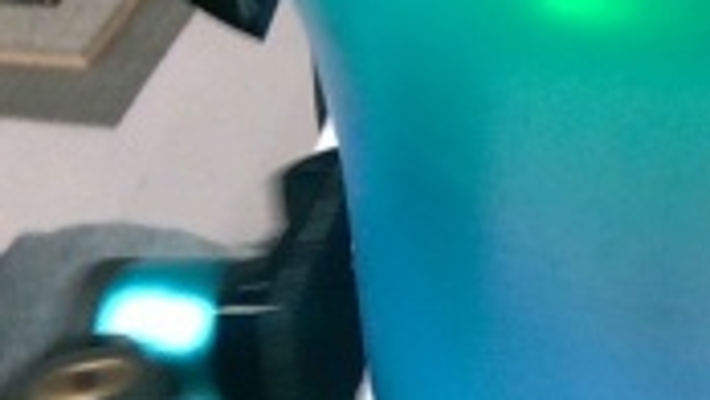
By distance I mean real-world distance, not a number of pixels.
distance between the point at x=104, y=108 and the point at x=153, y=222: 267 millimetres
closer: the point at x=259, y=377 or the point at x=683, y=91: the point at x=683, y=91
depth at the point at x=222, y=226: 1181 millimetres
nearest pick (the point at x=10, y=312, the point at x=206, y=87): the point at x=10, y=312
estimated depth of the point at x=104, y=108: 1389 millimetres
the point at x=153, y=222 depth: 1209 millimetres
3D distance between the point at x=222, y=226 and the point at x=10, y=312: 770 millimetres
